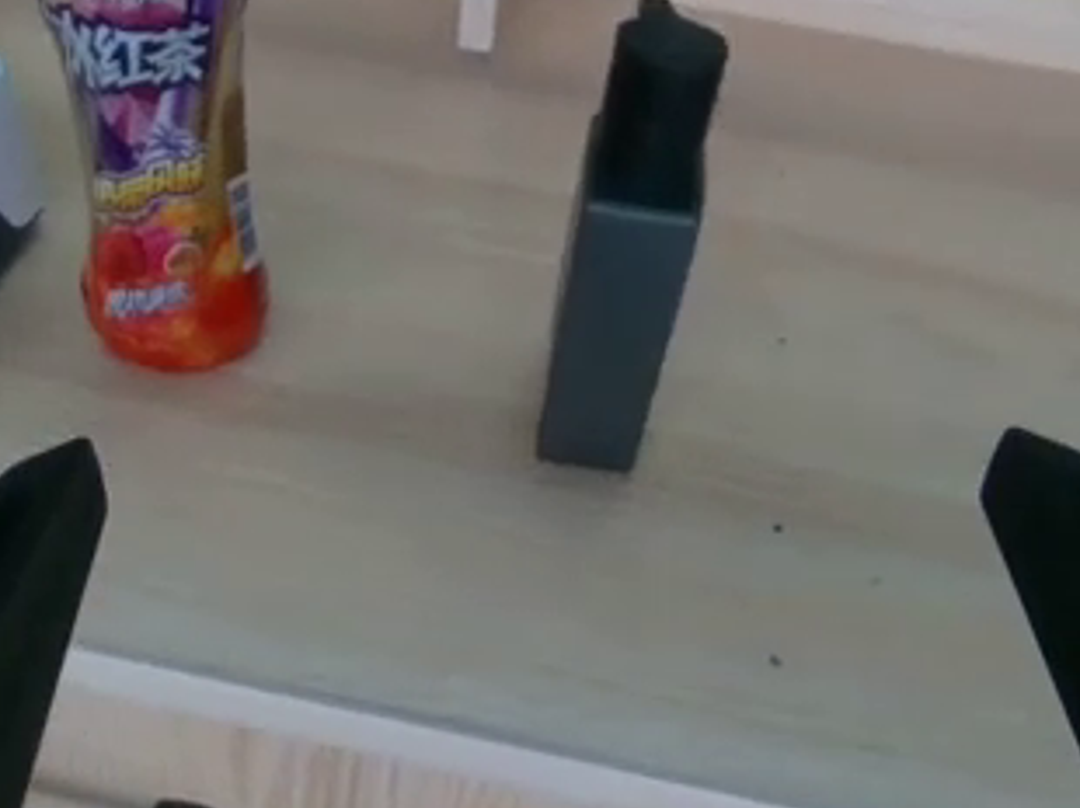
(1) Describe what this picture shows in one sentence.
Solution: A colorful drink bottle with Chinese writing and a dark grey rectangular container with a black top stand on a pale wooden surface, with black gripper fingers at the left and right edges.
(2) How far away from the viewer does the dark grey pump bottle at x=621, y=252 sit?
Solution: 12.7 inches.
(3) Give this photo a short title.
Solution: Two containers on a wooden surface
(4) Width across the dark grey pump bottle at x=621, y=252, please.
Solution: 1.3 inches.
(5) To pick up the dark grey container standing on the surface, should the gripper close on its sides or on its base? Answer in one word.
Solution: Sides
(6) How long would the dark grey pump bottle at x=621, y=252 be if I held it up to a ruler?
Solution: 5.5 inches.
